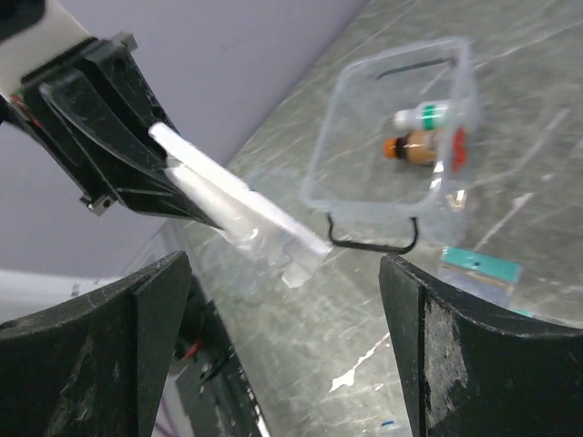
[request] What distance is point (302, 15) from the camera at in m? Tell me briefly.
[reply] Around 0.695 meters.
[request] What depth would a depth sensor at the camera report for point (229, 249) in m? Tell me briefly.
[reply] Maybe 0.655 meters.
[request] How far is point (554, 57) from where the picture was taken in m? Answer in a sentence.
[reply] It's about 0.444 meters away.
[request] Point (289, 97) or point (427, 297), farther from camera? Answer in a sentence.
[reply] Point (289, 97) is deeper.
